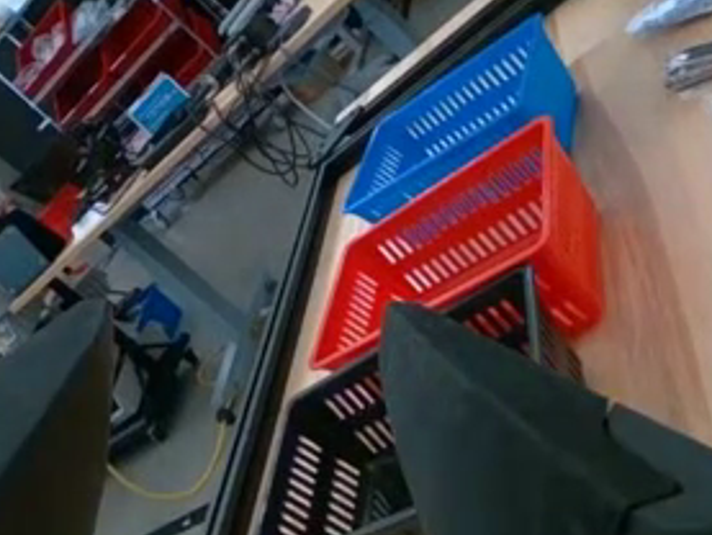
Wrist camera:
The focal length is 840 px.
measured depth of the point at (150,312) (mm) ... 3414
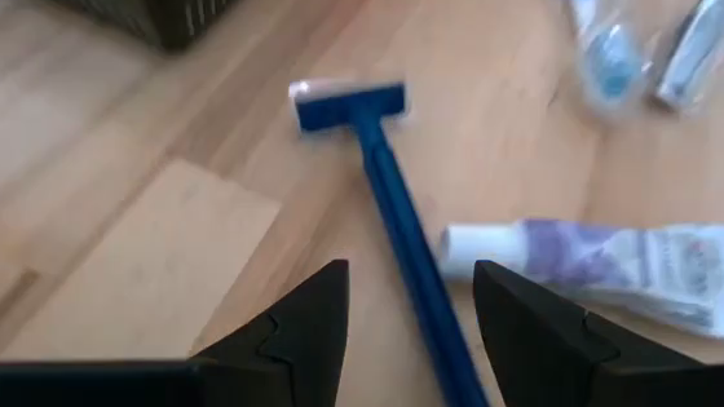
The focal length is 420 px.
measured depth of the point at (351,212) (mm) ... 139
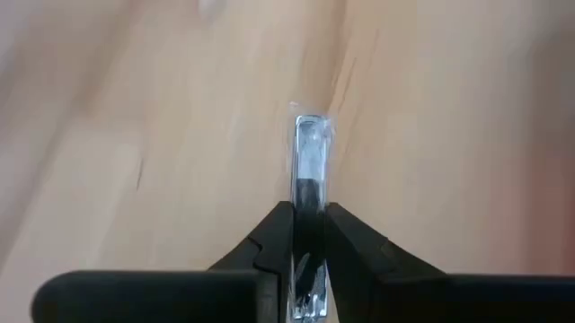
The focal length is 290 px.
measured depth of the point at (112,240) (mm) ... 139
